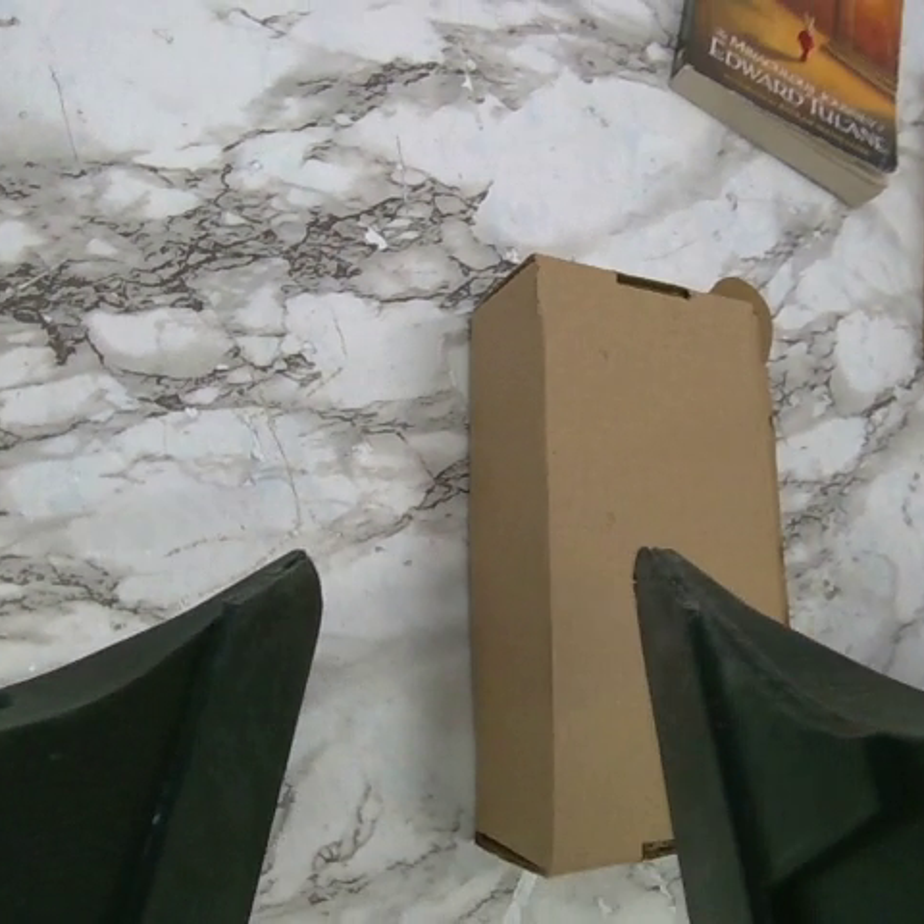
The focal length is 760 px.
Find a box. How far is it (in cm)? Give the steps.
Pixel: (624, 437)
Edges: (628, 276), (628, 861)
Span in the image = 861 - 276 = 585 px
Physical span ≈ 17.9 cm
Distance from the camera = focal length × physical span / span in the image = 760 × 17.9 / 585 = 23.3 cm
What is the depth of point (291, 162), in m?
0.262
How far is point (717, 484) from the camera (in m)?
0.249
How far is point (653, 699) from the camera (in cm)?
13.4
